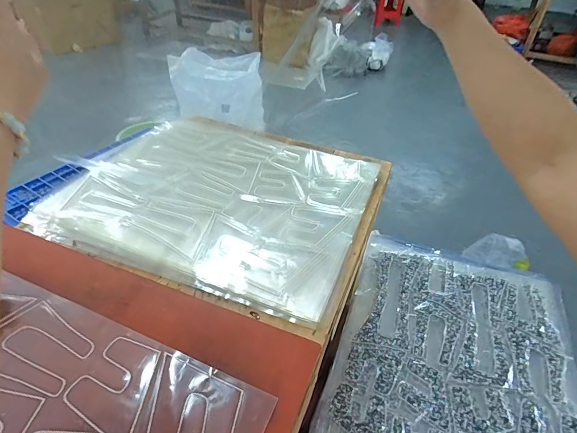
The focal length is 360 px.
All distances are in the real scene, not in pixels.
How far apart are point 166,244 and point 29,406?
10.86 inches

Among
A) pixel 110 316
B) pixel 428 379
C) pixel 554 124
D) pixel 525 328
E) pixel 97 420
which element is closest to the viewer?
pixel 554 124

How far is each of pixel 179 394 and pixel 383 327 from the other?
0.475 meters

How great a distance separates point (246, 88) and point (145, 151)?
54.9 centimetres

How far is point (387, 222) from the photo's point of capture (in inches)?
70.88

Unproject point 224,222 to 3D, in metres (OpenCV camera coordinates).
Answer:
(-0.116, 0.011, 0.657)

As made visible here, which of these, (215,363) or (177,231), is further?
(177,231)

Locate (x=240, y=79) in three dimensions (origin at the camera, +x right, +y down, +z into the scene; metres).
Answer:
(-0.162, -0.466, 1.224)

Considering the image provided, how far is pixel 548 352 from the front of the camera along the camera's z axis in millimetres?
733

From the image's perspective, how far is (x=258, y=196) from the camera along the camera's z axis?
71.7 cm

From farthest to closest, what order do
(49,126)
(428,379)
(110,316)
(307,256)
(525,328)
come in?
(49,126) > (525,328) > (428,379) > (307,256) > (110,316)

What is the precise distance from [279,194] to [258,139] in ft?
0.724

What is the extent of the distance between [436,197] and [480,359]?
135.3 cm

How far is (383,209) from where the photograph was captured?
72.13 inches

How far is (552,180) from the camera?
361 millimetres

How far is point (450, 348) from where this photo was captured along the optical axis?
0.739 metres

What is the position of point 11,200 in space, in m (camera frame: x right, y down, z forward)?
(-0.844, -0.048, 1.096)

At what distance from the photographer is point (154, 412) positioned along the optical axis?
41.7 cm

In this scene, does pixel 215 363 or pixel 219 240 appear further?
pixel 219 240

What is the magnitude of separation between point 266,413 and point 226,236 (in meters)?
0.297

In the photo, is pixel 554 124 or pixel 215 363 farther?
pixel 215 363

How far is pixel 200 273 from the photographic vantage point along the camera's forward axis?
570 millimetres

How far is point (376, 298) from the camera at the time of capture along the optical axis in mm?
831
